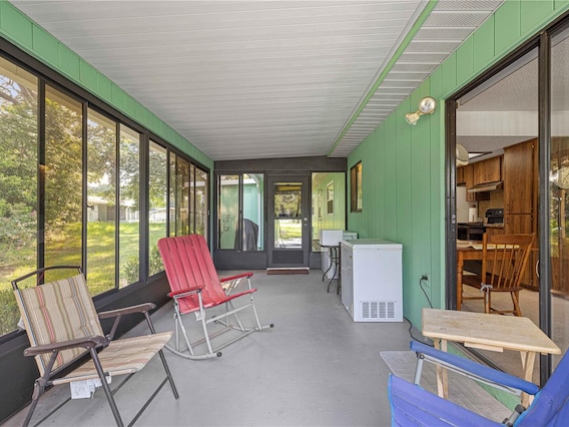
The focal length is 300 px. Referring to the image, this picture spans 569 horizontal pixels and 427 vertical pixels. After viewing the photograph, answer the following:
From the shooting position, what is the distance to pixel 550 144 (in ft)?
5.57

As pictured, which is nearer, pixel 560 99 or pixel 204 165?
pixel 560 99

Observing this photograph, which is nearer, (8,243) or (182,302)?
(8,243)

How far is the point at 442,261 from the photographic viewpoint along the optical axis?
2.75 metres

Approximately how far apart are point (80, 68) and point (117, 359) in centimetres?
232

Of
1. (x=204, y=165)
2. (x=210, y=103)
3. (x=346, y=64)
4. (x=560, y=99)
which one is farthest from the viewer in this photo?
(x=204, y=165)

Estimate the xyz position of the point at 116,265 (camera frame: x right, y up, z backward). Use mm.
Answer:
(-1780, -547, -3159)

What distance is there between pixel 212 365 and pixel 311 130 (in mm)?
3762

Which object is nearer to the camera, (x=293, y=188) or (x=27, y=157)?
(x=27, y=157)

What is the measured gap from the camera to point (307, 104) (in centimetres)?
378

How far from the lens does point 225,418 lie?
179 cm

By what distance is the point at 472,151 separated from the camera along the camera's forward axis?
19.7ft

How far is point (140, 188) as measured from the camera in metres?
3.63

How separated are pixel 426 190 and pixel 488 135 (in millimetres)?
2700

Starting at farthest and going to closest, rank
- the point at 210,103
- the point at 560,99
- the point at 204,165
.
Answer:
1. the point at 204,165
2. the point at 210,103
3. the point at 560,99

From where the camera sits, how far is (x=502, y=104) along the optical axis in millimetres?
4284

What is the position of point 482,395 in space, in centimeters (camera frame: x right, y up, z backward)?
(133, -123, -205)

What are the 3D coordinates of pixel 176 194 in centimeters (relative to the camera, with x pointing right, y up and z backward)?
(-173, 30, -479)

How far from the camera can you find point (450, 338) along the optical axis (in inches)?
54.4

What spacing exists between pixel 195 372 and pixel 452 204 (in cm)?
257

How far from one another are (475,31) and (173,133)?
3867mm

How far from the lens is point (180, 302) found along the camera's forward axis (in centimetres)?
280

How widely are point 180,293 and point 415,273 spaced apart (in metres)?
2.45
